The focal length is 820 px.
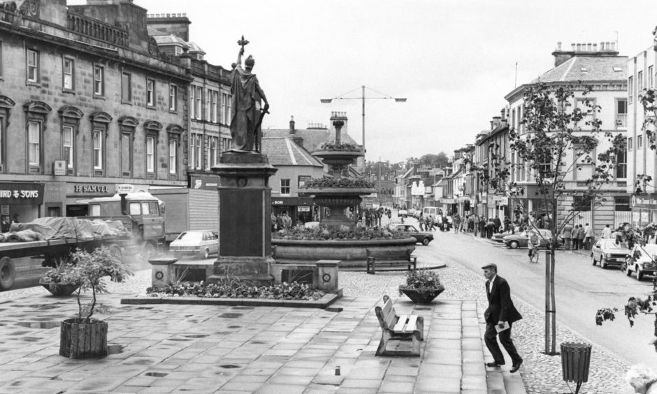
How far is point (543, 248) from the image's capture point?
41.1 metres

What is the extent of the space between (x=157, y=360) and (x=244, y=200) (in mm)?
7496

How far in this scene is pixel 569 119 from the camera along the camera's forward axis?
46.6ft

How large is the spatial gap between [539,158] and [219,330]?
6.35 metres

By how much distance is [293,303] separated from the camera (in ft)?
57.7

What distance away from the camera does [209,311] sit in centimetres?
1686

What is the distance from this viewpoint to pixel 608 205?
5875 cm

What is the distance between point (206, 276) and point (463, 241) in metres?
38.4

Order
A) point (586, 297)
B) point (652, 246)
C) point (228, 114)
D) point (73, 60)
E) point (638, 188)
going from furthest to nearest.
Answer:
point (228, 114) > point (73, 60) > point (652, 246) > point (586, 297) > point (638, 188)

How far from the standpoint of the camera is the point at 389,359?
12.3 m

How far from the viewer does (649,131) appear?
9.79 m

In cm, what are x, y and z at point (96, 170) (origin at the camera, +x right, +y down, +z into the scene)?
(-1261, -146, 4453)

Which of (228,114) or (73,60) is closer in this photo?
(73,60)

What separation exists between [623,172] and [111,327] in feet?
164

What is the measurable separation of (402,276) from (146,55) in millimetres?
28504

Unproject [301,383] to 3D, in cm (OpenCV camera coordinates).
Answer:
(-35, 244, 1077)

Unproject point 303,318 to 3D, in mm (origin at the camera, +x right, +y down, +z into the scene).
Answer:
(-491, 2401, 16250)

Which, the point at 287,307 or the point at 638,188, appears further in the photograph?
the point at 287,307

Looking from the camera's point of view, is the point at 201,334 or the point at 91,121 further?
the point at 91,121

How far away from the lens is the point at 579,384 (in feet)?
35.2

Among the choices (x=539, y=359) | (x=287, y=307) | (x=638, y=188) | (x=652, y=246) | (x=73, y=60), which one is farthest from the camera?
(x=73, y=60)

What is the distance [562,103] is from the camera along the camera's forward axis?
14.6 meters

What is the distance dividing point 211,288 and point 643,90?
1103cm
